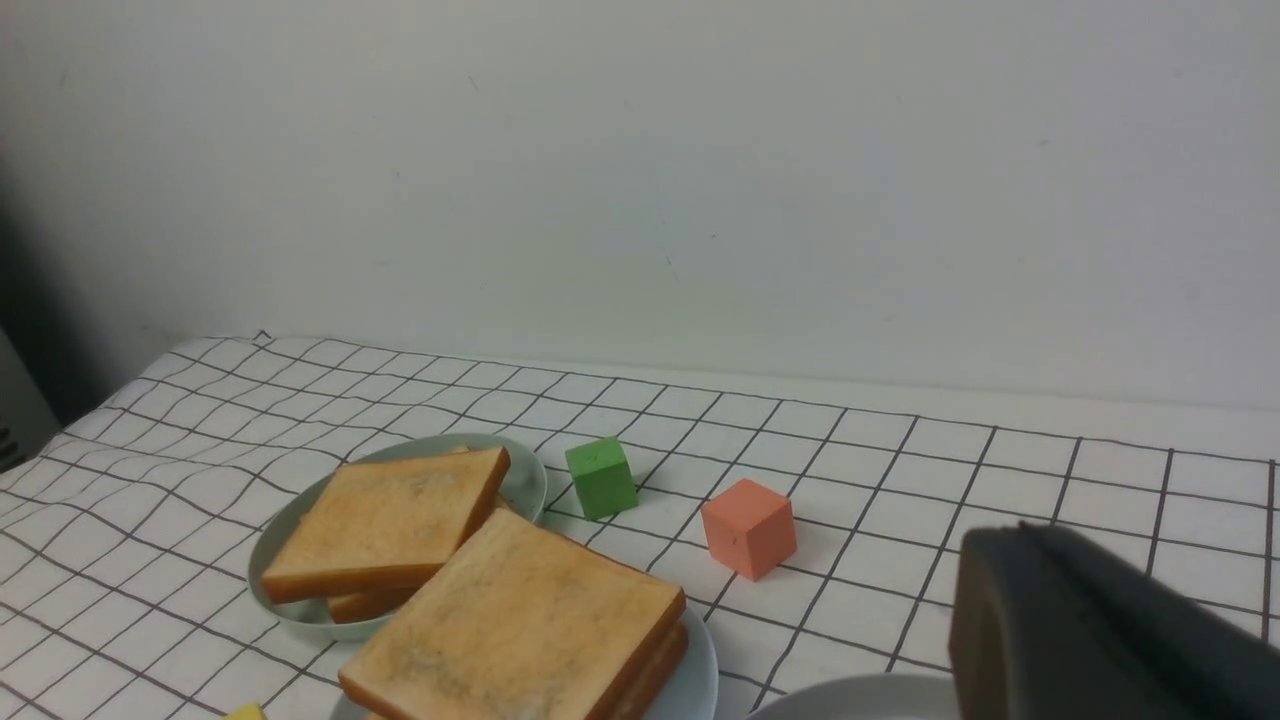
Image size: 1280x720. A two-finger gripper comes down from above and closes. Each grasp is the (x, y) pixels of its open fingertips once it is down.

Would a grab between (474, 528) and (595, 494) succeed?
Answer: No

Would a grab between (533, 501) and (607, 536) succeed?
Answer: No

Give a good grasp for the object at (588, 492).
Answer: [[560, 502], [647, 477]]

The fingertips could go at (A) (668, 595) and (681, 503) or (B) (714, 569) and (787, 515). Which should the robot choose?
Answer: B

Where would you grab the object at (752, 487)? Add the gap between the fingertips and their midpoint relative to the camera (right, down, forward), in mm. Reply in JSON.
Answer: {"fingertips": [[691, 544], [813, 537]], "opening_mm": 67, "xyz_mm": [51, 91, 502]}

